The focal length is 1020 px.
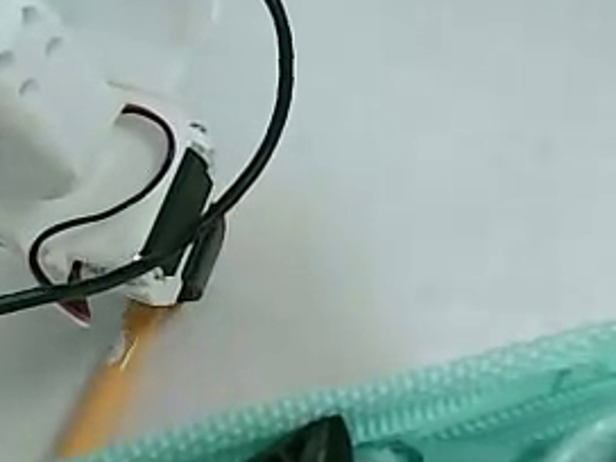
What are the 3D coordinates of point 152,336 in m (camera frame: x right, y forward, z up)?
(-0.050, 0.334, -0.034)

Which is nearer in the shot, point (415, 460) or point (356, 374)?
point (415, 460)

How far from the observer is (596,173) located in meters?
0.347

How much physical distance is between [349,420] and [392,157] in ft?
0.750

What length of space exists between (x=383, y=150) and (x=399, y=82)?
27 mm

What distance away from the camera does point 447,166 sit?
35.3 centimetres

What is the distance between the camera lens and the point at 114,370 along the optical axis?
1.061 feet

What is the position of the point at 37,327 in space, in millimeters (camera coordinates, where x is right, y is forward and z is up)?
(-87, 339, -32)

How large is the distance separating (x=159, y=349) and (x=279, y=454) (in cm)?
21.7

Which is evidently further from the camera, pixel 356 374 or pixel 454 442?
pixel 356 374

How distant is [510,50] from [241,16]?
0.098m

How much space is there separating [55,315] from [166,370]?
0.137 ft

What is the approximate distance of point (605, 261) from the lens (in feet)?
1.098

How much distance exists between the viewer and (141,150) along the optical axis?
0.280 metres

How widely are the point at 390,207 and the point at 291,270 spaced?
40mm

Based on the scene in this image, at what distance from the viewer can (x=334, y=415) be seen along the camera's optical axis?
13.0 centimetres

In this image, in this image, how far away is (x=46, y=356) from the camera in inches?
13.14

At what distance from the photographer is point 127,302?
1.104 ft

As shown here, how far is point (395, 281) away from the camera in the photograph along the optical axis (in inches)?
13.31

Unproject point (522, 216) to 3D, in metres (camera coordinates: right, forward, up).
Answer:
(0.073, 0.344, 0.005)
